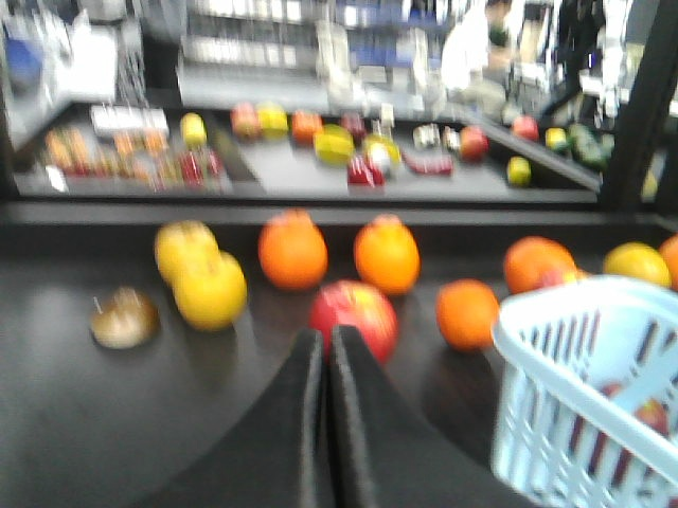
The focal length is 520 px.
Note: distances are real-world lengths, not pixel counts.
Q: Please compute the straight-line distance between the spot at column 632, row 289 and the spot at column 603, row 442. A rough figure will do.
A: around 0.22 m
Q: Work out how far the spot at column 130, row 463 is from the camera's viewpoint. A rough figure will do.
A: around 0.44 m
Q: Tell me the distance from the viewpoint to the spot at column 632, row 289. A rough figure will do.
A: around 0.50 m
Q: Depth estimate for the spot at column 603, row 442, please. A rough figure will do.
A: around 0.33 m
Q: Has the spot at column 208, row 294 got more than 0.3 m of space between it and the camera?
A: yes
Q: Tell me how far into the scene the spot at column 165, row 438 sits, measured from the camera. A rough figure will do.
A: around 0.46 m
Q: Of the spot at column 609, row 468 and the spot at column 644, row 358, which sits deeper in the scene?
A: the spot at column 644, row 358
